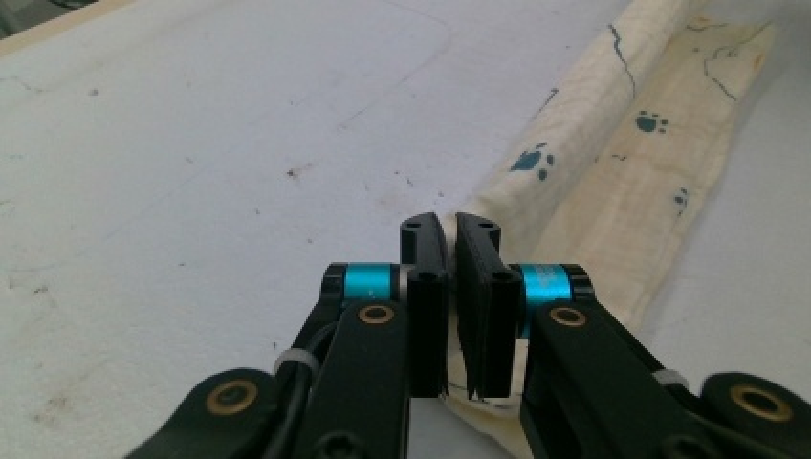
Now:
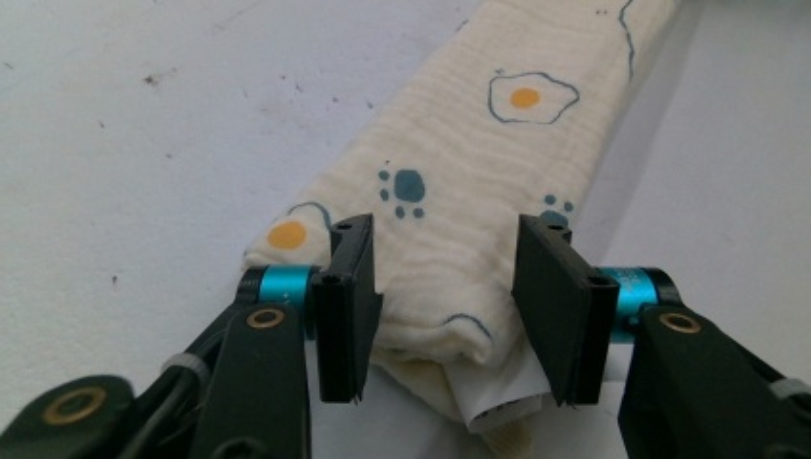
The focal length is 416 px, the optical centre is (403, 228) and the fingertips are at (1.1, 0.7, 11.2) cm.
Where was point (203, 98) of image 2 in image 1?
[334, 190]
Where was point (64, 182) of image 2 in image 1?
[232, 260]
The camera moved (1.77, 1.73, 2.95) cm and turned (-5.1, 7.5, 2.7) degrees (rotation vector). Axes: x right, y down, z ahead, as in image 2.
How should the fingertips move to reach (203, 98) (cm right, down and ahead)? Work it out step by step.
Match in image 1: (334, 190)
Lens distortion: small
Corrected for the turn = (334, 190) rotated by (5.1, -7.5, -2.7) degrees = (273, 155)
Shift in x = 273 - 203 = 70 px
Pixels from centre = 273 - 403 = -130 px
Depth = (focal length * move right - pixels from centre * move ahead) / shift = (416 * 1.77 - (-130) * 2.95) / 70 = (736.32 - (-383.5)) / 70 = 1119.82 / 70 = 16.0 cm
Right of the camera = (x - centre x) * depth / focal length = (203 - 403) * 16.0 / 416 = -7.7 cm
Down from the camera = (y - centre y) * depth / focal length = (98 - 228) * 16.0 / 416 = -5.0 cm
From the fingertips = (right, down, depth) - fingertips = (-7.7, -5.0, 16.0) - (1.1, 0.7, 11.2) = (-8.8, -5.7, 4.8) cm
Would closing now pinch that exact spot? no
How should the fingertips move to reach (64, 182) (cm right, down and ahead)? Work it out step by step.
Match in image 1: (232, 260)
Lens distortion: small
Corrected for the turn = (232, 260) rotated by (5.1, -7.5, -2.7) degrees = (166, 234)
Shift in x = 166 - 64 = 102 px
Pixels from centre = 166 - 403 = -237 px
Depth = (focal length * move right - pixels from centre * move ahead) / shift = (416 * 1.77 - (-237) * 2.95) / 102 = (736.32 - (-699.15)) / 102 = 1435.47 / 102 = 14.1 cm
Right of the camera ~ -11.7 cm
Down from the camera ~ -1.6 cm
From the fingertips = (right, down, depth) - fingertips = (-11.7, -1.6, 14.1) - (1.1, 0.7, 11.2) = (-12.8, -2.3, 2.9) cm
Would closing now pinch that exact spot? no
